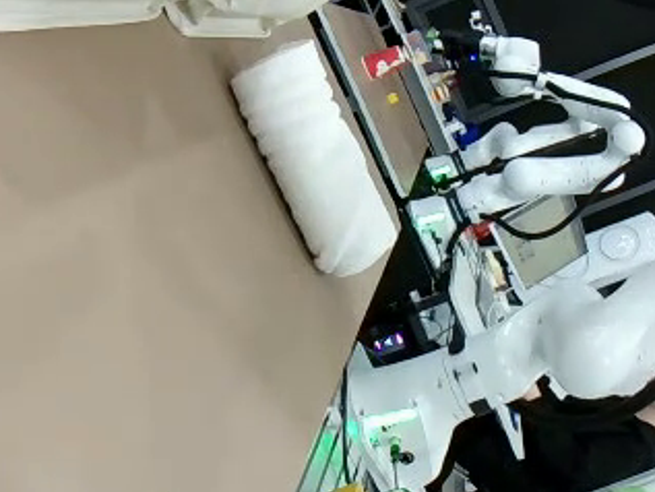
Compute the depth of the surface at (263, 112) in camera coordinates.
Looks like 64.4 centimeters.

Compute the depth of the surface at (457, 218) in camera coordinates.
Looks like 222.4 centimeters.

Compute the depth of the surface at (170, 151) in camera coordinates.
Looks like 49.6 centimeters.

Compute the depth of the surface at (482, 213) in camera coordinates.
Looks like 217.7 centimeters.

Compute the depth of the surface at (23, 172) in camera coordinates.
Looks like 33.5 centimeters.

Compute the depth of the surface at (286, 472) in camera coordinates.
Looks like 46.2 centimeters.

